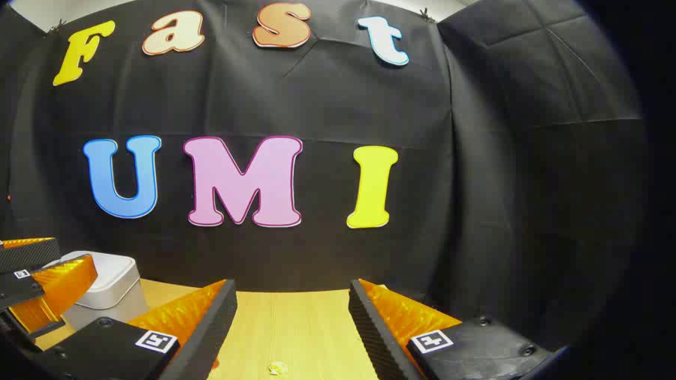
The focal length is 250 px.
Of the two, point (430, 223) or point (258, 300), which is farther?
point (430, 223)

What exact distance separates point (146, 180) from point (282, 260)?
0.577m

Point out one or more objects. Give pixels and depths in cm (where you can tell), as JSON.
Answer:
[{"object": "crumpled paper", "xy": [276, 369]}, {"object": "bin", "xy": [113, 282], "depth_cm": 26.8}]

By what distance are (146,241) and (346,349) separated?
0.788 meters

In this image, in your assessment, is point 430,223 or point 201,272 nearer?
point 201,272

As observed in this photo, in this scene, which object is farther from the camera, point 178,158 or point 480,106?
point 480,106

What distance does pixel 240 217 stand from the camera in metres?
0.744

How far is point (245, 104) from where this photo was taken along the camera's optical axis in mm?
694

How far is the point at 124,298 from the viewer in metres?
0.290

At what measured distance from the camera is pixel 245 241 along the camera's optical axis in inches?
30.20

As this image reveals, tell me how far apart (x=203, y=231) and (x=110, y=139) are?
1.718ft

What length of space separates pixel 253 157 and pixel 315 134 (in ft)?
0.722

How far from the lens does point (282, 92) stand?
28.49 inches

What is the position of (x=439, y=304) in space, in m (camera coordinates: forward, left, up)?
(0.943, -0.508, -0.595)

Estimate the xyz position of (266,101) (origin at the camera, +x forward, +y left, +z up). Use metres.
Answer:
(0.712, 0.224, 0.328)

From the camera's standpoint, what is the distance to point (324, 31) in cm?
74.1

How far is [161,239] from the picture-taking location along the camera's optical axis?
0.673 metres

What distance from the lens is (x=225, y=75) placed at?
25.74 inches
